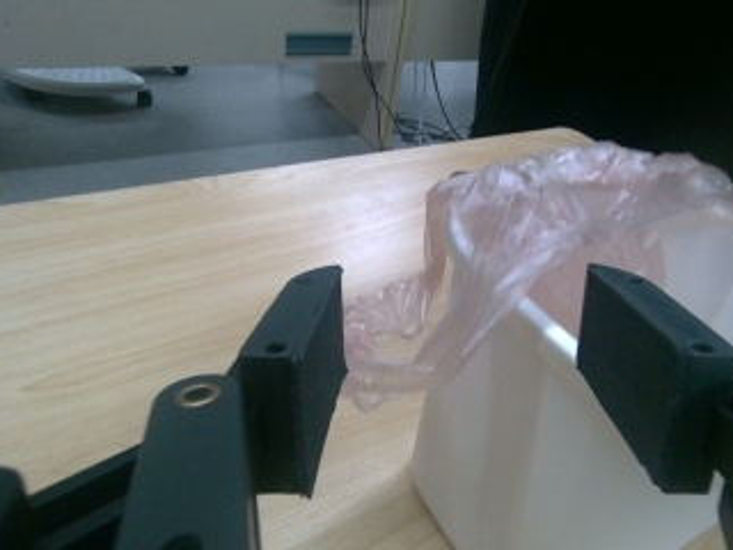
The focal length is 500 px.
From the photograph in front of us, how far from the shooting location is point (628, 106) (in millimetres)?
1229

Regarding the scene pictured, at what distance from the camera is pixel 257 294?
0.346m

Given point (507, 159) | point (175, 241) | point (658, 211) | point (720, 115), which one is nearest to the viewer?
point (658, 211)

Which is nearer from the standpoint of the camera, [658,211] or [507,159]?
[658,211]

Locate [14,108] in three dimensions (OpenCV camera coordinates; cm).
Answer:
(-112.9, -53.6, 170.5)

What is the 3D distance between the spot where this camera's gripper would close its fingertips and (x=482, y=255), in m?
0.035

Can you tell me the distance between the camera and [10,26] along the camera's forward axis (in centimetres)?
117.0

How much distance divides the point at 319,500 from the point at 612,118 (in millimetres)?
1358

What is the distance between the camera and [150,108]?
1829mm

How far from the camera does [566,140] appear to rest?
0.634m

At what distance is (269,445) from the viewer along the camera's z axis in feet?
0.241

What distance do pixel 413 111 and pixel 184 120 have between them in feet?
2.735

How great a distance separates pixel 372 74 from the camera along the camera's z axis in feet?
5.498

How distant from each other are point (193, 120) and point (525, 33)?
1.151m

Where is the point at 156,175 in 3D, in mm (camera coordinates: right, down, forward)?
(-607, -291, 1509)

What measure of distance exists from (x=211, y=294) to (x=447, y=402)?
0.200 metres

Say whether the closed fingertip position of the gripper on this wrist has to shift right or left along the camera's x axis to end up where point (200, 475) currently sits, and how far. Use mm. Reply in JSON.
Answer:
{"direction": "left", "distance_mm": 37}

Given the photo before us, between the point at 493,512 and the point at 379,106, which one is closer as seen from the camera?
the point at 493,512

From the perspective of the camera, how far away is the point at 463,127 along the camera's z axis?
1.872 m

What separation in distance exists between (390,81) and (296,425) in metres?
1.719

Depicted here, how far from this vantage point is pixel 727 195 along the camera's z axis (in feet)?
0.599

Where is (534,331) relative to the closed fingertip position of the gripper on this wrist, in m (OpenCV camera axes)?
(0.026, 0.008, 0.020)

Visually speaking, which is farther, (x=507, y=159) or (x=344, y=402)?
(x=507, y=159)

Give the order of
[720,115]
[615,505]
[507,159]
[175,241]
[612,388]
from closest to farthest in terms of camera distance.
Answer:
[612,388], [615,505], [175,241], [507,159], [720,115]

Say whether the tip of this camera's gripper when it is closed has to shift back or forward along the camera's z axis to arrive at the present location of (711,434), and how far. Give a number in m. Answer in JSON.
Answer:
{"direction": "back", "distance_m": 0.046}

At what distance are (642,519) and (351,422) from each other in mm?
163

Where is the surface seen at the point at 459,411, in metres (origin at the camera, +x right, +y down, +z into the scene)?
(0.037, 0.053, 0.192)
